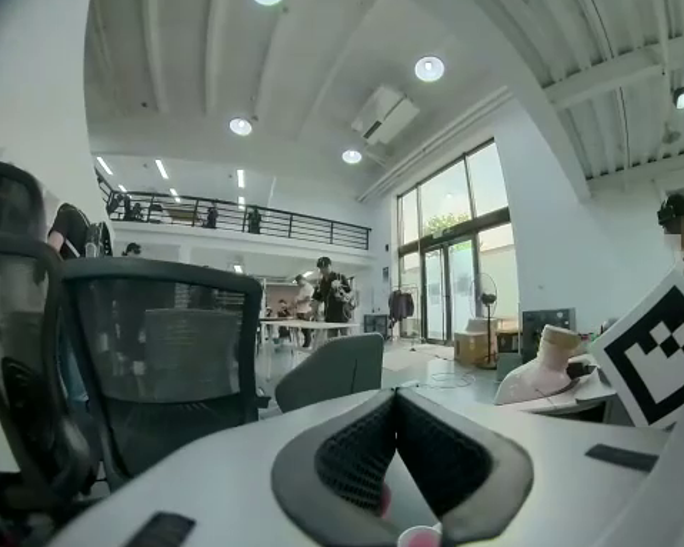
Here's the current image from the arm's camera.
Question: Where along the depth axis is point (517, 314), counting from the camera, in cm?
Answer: 292.3 centimetres.

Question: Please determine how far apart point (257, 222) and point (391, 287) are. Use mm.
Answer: 3776 millimetres.

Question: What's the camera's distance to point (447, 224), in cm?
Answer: 447.9 centimetres.

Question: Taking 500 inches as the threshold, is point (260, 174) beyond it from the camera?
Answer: Nope.

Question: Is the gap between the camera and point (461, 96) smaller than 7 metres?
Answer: Yep.

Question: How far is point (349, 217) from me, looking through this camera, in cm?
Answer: 631.7 centimetres.

